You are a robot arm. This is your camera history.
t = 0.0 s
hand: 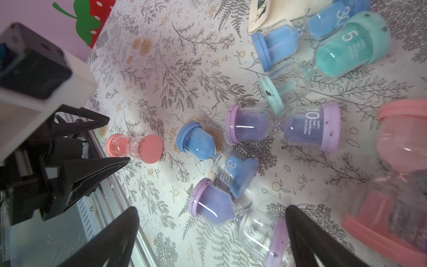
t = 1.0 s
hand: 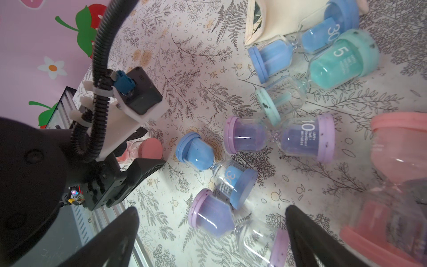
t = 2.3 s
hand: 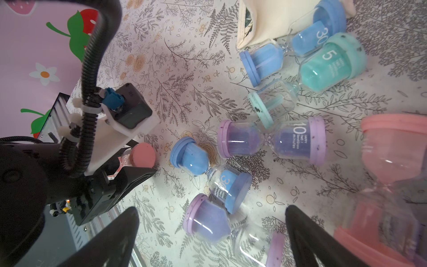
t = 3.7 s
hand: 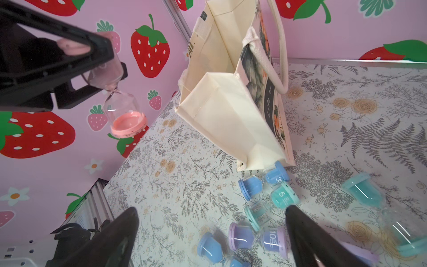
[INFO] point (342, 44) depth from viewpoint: 403 millimeters
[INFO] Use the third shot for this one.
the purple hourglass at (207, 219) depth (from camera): 166 millimeters
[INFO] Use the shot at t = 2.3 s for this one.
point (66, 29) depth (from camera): 451 millimeters
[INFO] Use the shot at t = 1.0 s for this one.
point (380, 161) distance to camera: 121 millimeters
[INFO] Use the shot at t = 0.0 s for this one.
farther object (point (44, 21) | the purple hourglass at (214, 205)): point (44, 21)
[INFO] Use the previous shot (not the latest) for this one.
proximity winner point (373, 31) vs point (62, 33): point (373, 31)
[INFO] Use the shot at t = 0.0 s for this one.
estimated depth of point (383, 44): 121 millimeters
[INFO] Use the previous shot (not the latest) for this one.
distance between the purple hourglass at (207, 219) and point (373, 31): 258 millimeters
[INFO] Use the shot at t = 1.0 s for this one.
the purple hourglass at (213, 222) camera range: 164 millimeters
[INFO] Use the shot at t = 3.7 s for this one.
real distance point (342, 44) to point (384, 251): 436 millimeters
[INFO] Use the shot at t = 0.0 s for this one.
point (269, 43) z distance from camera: 170 millimeters
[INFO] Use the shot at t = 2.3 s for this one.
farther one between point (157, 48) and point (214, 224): point (157, 48)
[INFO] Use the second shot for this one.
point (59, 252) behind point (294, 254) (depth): 249 millimeters
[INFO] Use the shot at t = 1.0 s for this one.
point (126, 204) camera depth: 278 millimeters
